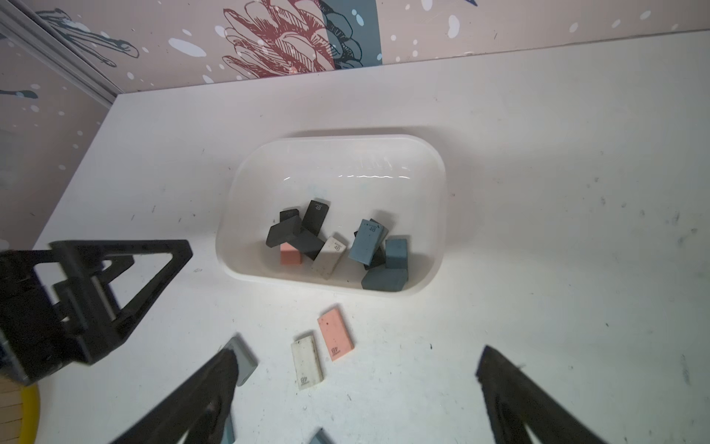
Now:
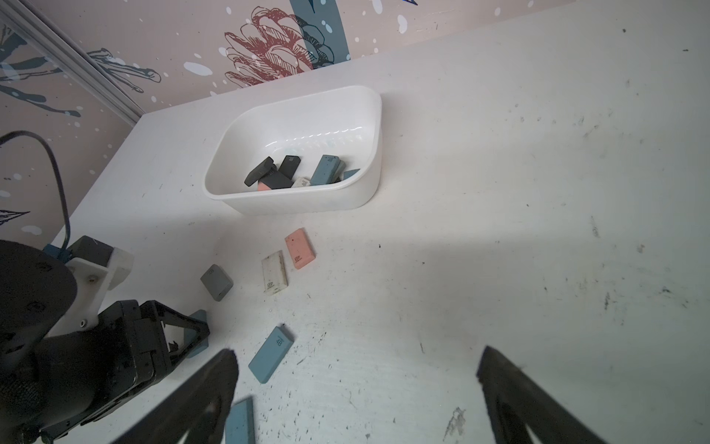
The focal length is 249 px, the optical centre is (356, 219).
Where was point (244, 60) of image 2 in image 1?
[248, 44]
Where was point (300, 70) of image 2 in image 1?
[318, 65]
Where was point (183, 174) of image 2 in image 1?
[180, 196]
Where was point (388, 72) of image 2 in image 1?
[434, 94]
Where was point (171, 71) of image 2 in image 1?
[152, 46]
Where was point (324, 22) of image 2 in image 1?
[355, 12]
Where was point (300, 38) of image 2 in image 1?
[321, 27]
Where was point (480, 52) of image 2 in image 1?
[551, 88]
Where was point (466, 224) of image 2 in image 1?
[533, 336]
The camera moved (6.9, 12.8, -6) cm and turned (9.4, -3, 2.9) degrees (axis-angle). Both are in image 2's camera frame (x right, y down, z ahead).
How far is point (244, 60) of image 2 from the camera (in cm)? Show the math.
In image 1: (248, 44)
Lens distortion: small, but non-square pixels can throw off triangulation
Depth ≈ 56.3 cm
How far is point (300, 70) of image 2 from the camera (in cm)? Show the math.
In image 1: (318, 65)
Lens distortion: small, but non-square pixels can throw off triangulation
Depth ≈ 56.4 cm
